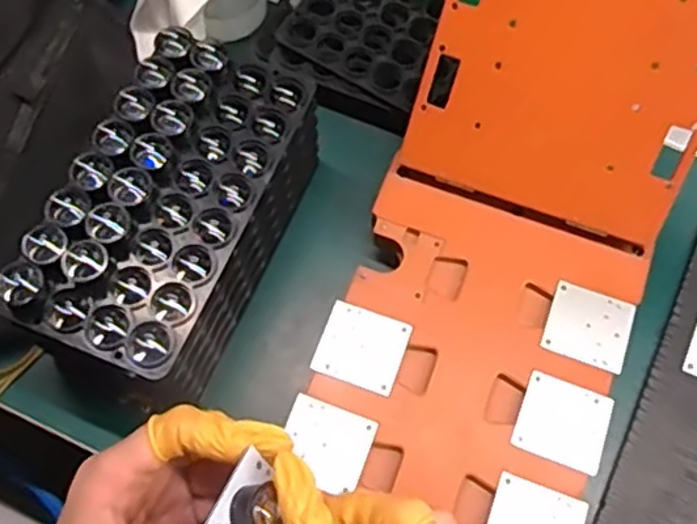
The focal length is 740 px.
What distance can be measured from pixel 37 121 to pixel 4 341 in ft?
0.50

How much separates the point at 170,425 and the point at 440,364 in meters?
0.17

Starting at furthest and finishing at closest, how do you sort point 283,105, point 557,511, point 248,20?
point 248,20, point 283,105, point 557,511

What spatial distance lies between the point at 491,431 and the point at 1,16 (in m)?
0.43

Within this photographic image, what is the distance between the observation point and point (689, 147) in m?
0.42

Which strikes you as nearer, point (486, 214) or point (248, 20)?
point (486, 214)

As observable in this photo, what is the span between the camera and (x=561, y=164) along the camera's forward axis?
0.44 metres

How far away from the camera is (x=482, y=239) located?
0.46 m

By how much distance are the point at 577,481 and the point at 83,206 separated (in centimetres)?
30.1

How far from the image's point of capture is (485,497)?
0.40m

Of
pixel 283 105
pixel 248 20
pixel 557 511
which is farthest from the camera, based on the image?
pixel 248 20

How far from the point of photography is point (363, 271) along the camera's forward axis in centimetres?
45.2

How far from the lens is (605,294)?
17.43 inches

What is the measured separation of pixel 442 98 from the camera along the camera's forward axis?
44.4 cm

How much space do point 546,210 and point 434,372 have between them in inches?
4.80

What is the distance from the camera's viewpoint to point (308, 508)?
0.28m

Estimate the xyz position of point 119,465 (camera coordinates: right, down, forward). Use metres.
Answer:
(-0.093, 0.083, 0.303)

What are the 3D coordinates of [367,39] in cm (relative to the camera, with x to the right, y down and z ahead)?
(1.3, -15.5, 51.9)

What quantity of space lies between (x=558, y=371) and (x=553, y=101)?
0.15m

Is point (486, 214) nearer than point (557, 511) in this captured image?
No

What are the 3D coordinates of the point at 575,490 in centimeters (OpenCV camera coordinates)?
(12.2, 12.3, 40.0)

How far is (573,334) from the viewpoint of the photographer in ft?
1.42

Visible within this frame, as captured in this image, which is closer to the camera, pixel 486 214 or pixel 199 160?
pixel 199 160
